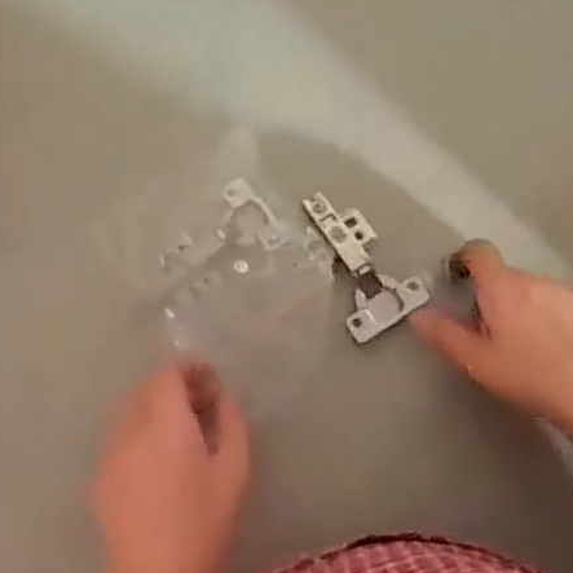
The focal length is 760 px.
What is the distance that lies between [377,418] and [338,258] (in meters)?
0.113

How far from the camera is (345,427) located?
20.83 inches

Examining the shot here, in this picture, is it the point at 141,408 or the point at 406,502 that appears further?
the point at 406,502

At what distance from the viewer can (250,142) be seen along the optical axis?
558 mm

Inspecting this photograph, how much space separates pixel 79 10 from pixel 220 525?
42.1 cm

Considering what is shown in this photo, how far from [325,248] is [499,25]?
254 millimetres

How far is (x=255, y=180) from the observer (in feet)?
1.829

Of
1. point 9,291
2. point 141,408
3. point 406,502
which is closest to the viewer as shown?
point 141,408

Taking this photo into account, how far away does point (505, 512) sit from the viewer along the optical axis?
0.517 meters

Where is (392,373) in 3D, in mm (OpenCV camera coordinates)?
(72, 57, 525)

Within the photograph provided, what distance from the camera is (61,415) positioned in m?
0.618

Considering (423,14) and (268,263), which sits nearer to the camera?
(268,263)

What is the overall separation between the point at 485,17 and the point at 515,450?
1.148 feet

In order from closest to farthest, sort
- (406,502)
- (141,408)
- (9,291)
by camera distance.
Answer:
(141,408) → (406,502) → (9,291)

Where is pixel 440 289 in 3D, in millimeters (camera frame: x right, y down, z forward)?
(109, 1, 538)

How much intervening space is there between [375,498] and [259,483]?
7.9 centimetres

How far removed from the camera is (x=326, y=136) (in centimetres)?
57.7

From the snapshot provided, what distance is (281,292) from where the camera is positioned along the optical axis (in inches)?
21.29

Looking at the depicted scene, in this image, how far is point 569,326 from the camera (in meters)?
0.445

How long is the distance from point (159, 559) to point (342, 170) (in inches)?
11.42

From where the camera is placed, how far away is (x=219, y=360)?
1.735 ft

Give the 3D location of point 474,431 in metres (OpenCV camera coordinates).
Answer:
(0.125, 0.095, 0.519)

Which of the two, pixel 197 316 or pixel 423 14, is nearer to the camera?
pixel 197 316
